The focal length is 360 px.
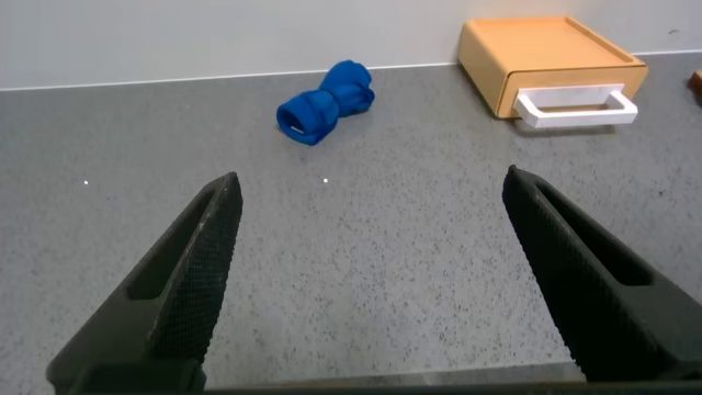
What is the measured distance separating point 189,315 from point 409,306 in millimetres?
270

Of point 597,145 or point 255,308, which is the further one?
point 597,145

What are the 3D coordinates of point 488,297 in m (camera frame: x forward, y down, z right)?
(0.322, 0.093, 0.132)

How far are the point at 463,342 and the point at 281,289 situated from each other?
0.550 feet

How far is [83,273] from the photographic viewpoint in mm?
356

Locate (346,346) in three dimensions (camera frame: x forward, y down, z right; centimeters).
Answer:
(29.5, 12.5, 0.1)

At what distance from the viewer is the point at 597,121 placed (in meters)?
0.47

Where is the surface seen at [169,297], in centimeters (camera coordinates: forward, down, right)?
(6.9, 2.0, -3.4)

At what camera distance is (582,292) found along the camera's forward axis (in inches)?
3.10

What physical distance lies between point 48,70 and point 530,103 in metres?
0.83

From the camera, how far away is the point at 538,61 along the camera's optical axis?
1.681ft

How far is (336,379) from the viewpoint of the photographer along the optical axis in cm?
27.6

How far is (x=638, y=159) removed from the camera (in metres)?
0.46

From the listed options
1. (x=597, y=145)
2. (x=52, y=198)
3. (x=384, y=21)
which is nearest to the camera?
(x=52, y=198)

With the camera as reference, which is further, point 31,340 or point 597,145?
point 597,145

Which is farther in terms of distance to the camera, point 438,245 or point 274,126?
point 274,126

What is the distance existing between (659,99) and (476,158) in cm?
35.6

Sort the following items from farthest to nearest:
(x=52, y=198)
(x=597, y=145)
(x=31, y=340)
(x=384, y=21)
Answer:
(x=384, y=21), (x=597, y=145), (x=52, y=198), (x=31, y=340)

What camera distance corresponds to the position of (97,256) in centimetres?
37.1

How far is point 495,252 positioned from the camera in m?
0.36

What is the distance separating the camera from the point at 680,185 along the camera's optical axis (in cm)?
41.7

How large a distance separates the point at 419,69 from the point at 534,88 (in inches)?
9.19

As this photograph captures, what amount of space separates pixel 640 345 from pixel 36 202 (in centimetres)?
57.4
